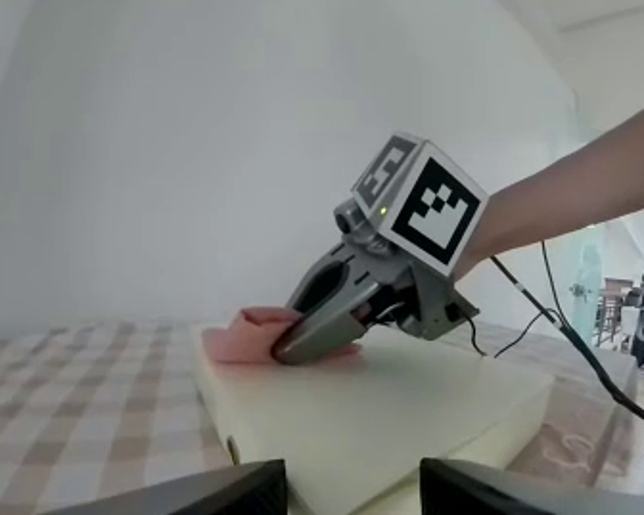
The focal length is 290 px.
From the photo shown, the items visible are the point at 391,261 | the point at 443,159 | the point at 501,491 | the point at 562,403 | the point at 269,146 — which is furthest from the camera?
the point at 269,146

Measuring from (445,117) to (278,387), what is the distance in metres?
1.101

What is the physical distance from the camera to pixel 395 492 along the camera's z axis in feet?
0.308

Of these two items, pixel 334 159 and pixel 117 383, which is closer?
pixel 117 383

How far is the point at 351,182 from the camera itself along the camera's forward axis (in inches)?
31.38

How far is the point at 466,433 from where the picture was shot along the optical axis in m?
0.120

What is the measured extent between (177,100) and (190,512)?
76.2cm

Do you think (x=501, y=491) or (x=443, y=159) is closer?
(x=501, y=491)

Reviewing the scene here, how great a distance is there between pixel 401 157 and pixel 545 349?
554mm

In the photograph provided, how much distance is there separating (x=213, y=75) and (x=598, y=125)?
3.199 m

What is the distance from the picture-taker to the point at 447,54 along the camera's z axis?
1003 mm

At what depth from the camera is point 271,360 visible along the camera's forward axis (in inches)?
8.85

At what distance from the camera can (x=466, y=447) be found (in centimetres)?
11.5

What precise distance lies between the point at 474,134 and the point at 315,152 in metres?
0.713

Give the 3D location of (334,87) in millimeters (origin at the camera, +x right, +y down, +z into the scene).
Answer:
(26, -482, 781)

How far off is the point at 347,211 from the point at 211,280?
496mm

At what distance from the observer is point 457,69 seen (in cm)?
102.3

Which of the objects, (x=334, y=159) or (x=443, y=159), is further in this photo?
(x=334, y=159)

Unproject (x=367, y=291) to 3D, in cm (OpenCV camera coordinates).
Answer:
(3.2, 2.4, 20.2)

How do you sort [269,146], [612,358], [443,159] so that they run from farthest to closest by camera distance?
[269,146]
[612,358]
[443,159]

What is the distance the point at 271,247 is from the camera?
0.699 metres

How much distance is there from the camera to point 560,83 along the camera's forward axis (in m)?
1.608

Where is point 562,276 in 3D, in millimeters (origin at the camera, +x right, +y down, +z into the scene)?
(1459, 61, 1421)
